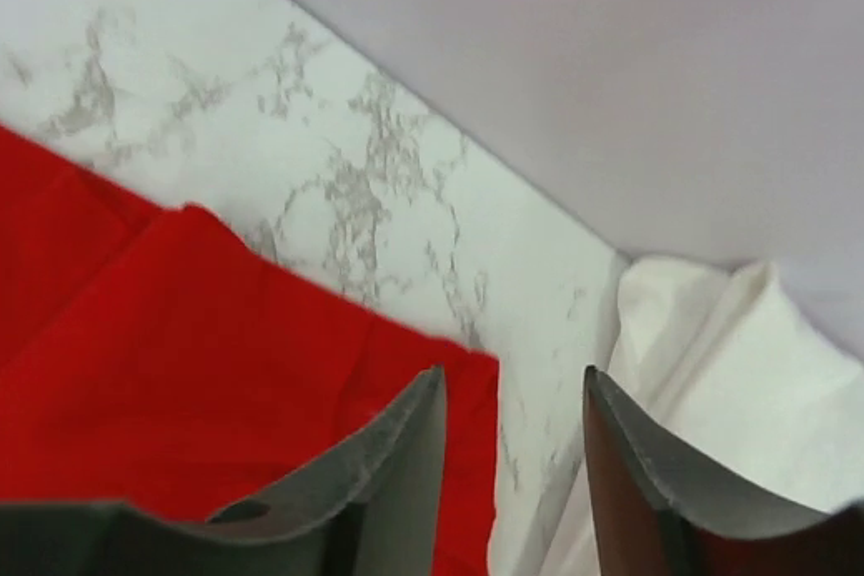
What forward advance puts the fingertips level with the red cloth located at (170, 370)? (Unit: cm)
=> 4.7 cm.
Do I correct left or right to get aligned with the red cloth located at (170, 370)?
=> Left.
